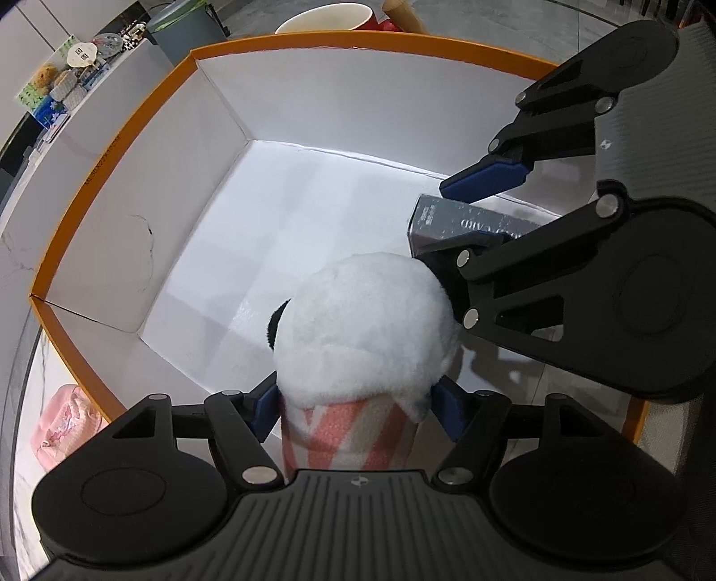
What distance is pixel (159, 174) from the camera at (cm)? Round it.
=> 20 centimeters.
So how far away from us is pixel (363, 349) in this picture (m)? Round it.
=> 0.09 meters.
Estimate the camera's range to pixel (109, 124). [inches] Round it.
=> 38 inches.
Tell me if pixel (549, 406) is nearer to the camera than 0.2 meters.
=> Yep.
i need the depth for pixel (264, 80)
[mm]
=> 192 millimeters.
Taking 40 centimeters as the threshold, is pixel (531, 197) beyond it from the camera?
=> Nope.
